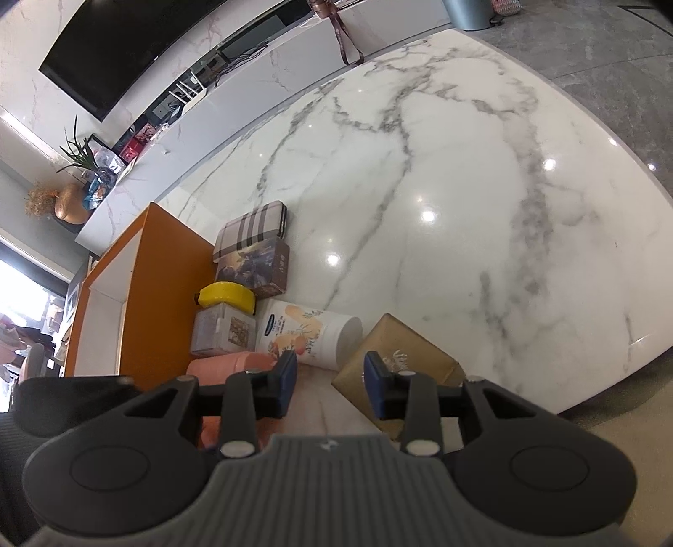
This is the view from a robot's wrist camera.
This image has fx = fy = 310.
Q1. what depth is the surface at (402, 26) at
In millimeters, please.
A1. about 1189 mm

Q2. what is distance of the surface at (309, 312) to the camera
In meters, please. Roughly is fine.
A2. about 0.25 m

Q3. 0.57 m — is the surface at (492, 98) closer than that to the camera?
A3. yes

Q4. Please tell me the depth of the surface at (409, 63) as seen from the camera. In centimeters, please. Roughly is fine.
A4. about 39 cm

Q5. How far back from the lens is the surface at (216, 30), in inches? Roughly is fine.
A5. about 50 in

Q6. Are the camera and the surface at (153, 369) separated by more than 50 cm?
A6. no

